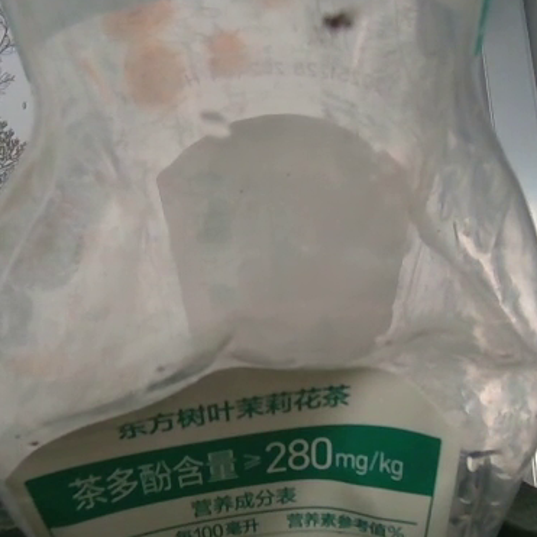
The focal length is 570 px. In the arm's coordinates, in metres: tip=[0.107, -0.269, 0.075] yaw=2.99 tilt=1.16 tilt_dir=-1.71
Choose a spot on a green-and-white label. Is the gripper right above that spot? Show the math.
Green-and-white label: at (243, 529)
Going straight down, the gripper lands at: (282, 437)
Gap right in the image ≈ 0.000 m
Gap up in the image ≈ -0.027 m
Image right, in the arm's axes = (cos(yaw), sin(yaw)) = (cos(2.99), sin(2.99)) = (-0.989, 0.151)
Image up, in the arm's axes = (-sin(yaw), cos(yaw)) = (-0.151, -0.989)
Move = gap right · image right + gap up · image up = 0.000 · (-0.989, 0.151) + (-0.027) · (-0.151, -0.989) = (0.004, 0.027) m
New position = tip + move = (0.107, -0.269) + (0.004, 0.027) = (0.111, -0.242) m
Length of the move = √(0.004² + 0.027²) = 0.027 m
Lined up (within 0.02 m)? 0.027 ≥ 0.02, so no
